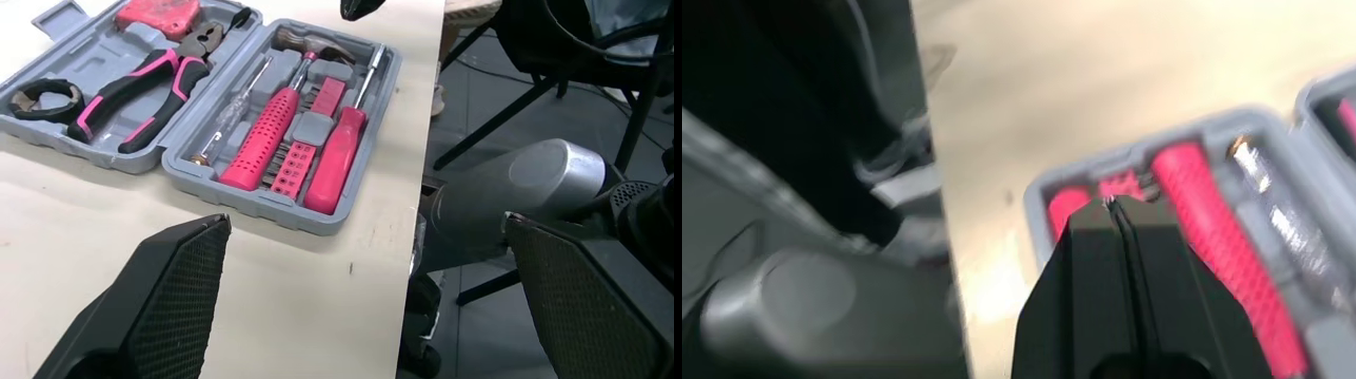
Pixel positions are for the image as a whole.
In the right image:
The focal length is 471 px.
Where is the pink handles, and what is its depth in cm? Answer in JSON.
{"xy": [1217, 226], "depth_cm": 18.4}
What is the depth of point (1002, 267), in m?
0.217
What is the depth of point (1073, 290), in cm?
6.5
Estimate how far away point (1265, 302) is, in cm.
16.4
